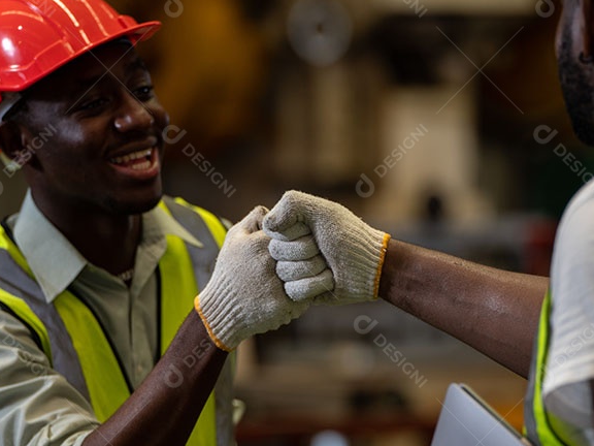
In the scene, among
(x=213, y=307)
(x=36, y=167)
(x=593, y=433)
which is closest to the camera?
(x=593, y=433)

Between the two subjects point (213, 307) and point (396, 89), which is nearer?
point (213, 307)

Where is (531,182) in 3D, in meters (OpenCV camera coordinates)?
(2.13, -0.37, 10.54)

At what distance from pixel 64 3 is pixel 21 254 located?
22.0 inches

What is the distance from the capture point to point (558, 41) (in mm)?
1815

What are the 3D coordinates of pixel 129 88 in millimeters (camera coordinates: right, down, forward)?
(-375, -301, 2599)

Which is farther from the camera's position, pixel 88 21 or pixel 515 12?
pixel 515 12

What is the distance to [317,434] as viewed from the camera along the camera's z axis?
5.03 m

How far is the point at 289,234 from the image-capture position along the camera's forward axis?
7.49 ft

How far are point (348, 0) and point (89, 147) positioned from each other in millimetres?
5497

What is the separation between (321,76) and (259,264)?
236 inches

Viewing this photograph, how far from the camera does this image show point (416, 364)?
7572 mm

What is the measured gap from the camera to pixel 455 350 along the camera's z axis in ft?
25.7

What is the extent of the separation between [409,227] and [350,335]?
0.83 m

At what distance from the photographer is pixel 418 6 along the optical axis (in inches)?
290

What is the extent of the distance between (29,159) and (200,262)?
46 centimetres

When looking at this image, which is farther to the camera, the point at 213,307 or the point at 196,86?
the point at 196,86

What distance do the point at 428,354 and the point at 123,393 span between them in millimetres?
5416

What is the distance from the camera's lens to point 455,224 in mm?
7915

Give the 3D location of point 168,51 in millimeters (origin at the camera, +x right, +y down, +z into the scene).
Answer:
(-846, -1130, 7658)

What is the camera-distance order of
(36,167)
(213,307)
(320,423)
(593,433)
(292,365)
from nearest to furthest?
(593,433) → (213,307) → (36,167) → (320,423) → (292,365)

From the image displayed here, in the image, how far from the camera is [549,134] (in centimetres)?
938

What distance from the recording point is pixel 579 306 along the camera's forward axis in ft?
4.87
